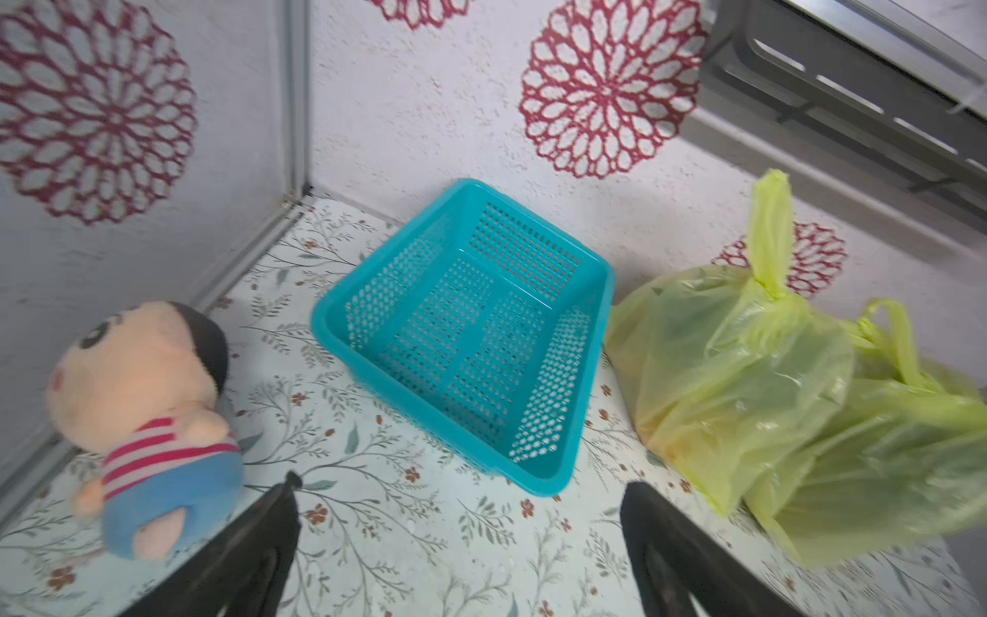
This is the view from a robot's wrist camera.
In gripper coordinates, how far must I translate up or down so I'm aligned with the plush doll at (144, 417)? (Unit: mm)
79 mm down.
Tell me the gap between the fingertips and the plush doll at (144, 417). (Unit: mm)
About 258 mm.
